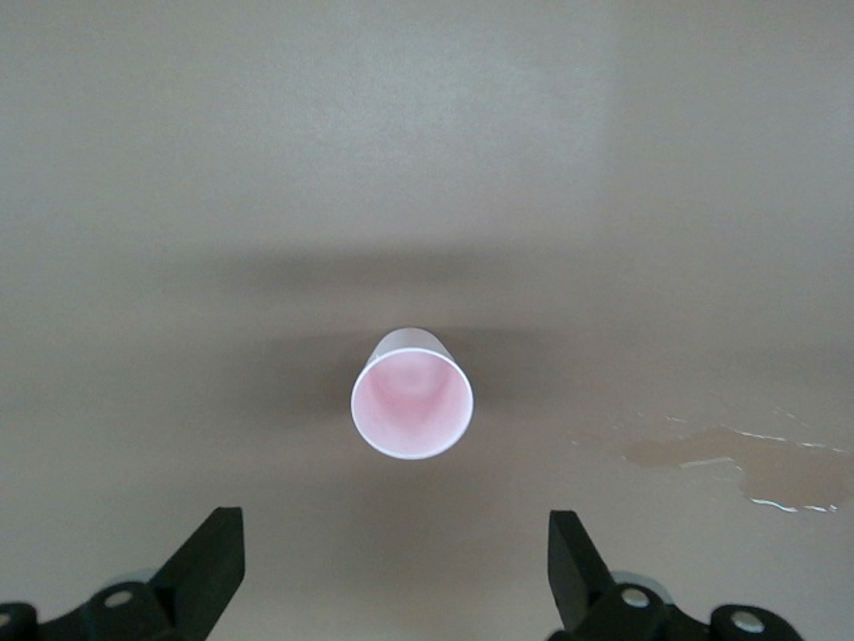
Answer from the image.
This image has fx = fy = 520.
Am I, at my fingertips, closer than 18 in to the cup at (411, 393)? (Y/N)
Y
